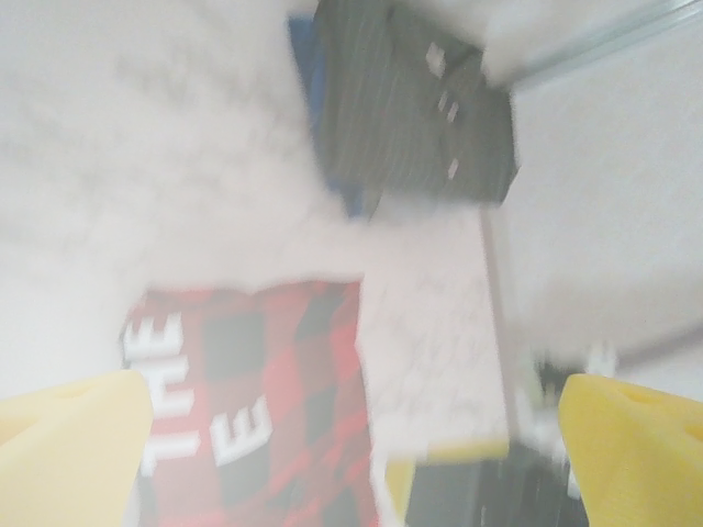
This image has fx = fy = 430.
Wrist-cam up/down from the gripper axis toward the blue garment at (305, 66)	up
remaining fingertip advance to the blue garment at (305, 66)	0.41 m
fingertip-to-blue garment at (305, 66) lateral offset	left: 0.05 m
